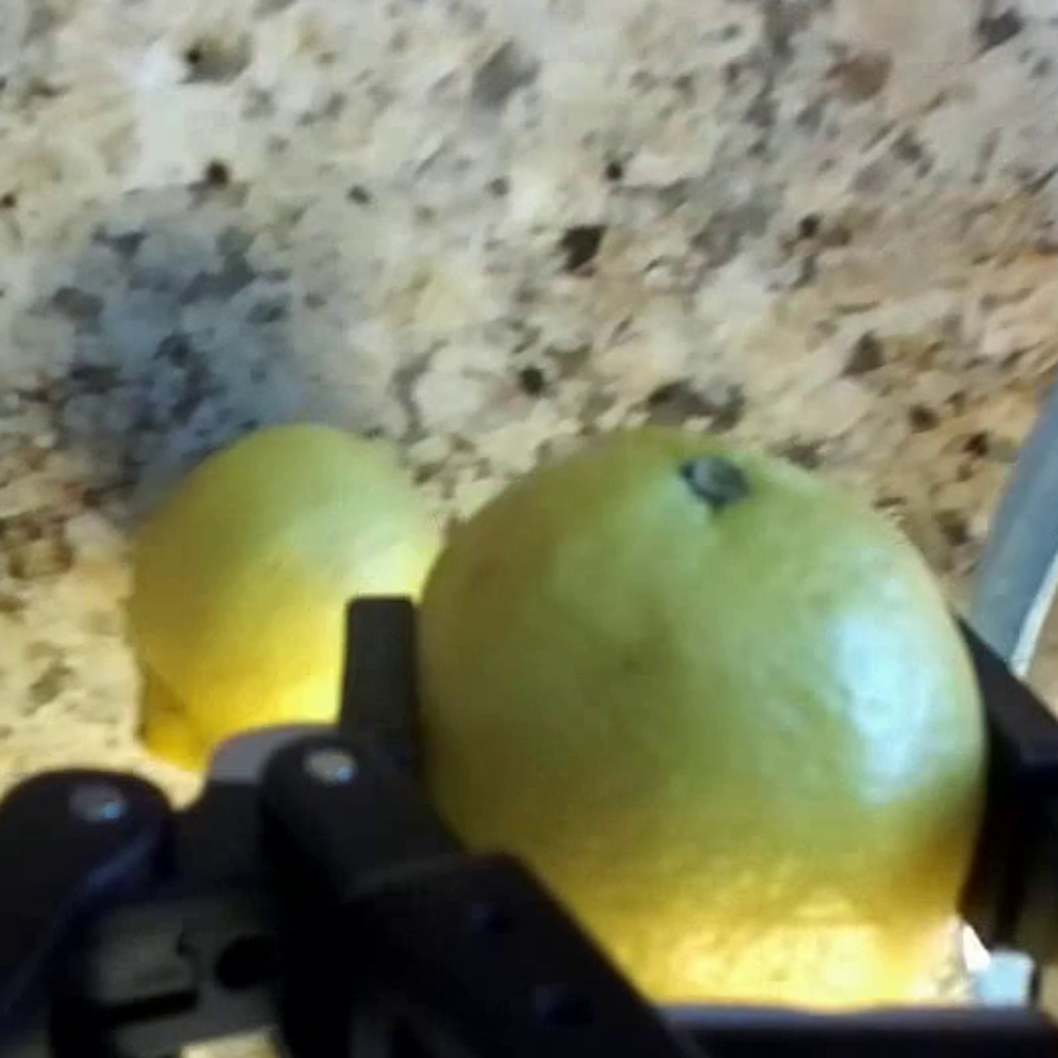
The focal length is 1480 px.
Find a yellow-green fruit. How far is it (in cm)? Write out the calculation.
Position in the image: (289, 529)
Edge pixels: (153, 748), (360, 438)
Size in the image = √((360 − 153)² + (748 − 438)²) = 373 px
Real size ≈ 6.9 cm
Depth = focal length × real size ÷ size in the image = 1480 × 6.9 ÷ 373 = 27.4 cm
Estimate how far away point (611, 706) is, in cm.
12.7
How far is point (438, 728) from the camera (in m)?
0.137
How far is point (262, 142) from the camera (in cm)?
27.7
